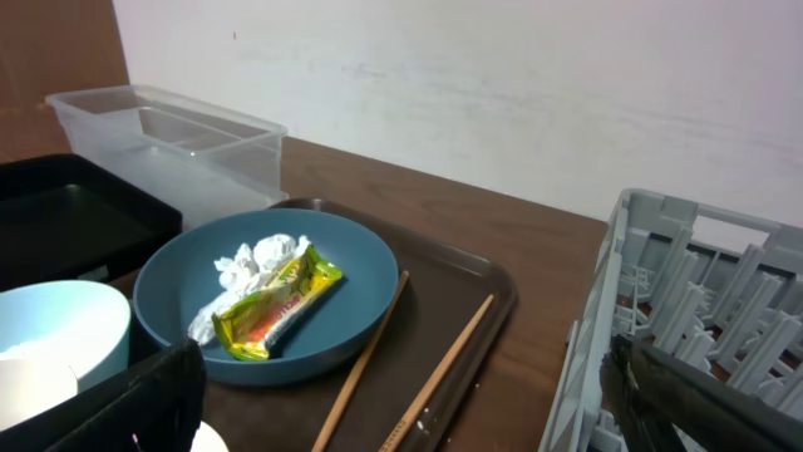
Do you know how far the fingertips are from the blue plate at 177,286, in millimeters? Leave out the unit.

304

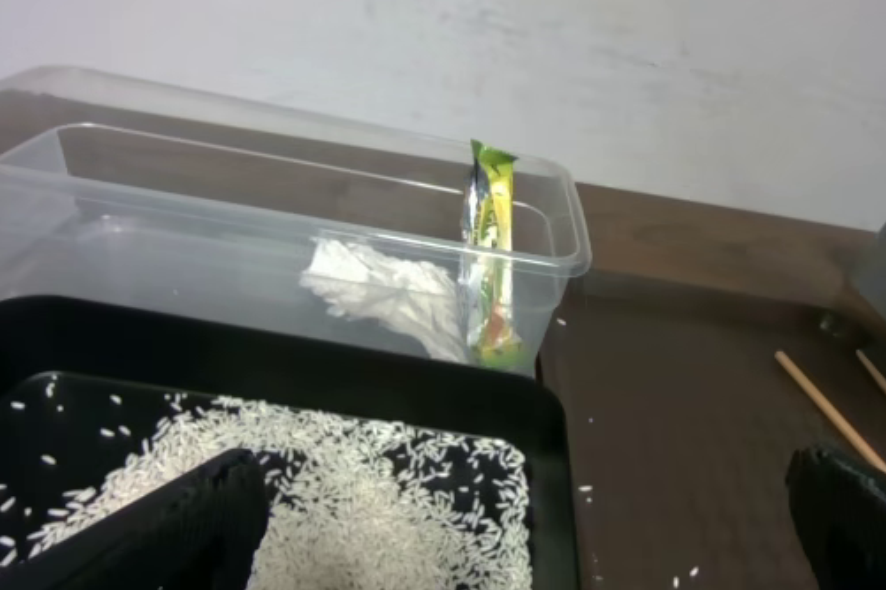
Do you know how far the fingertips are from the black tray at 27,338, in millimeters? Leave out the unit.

284

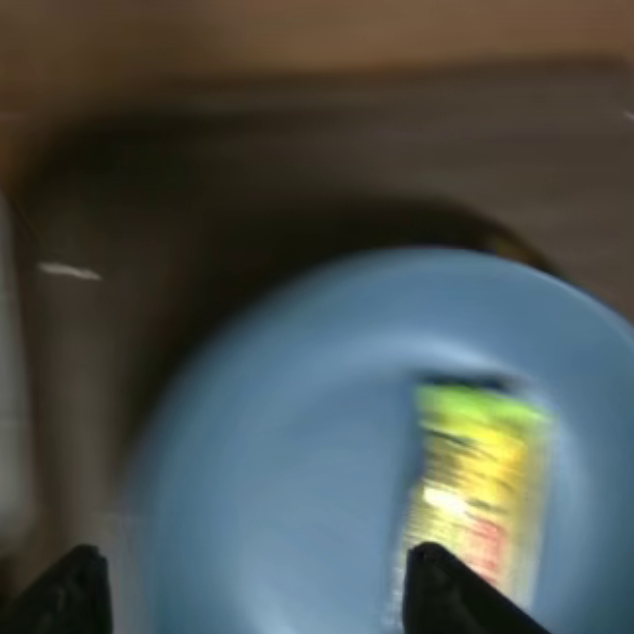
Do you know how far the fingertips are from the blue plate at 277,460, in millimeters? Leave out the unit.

140

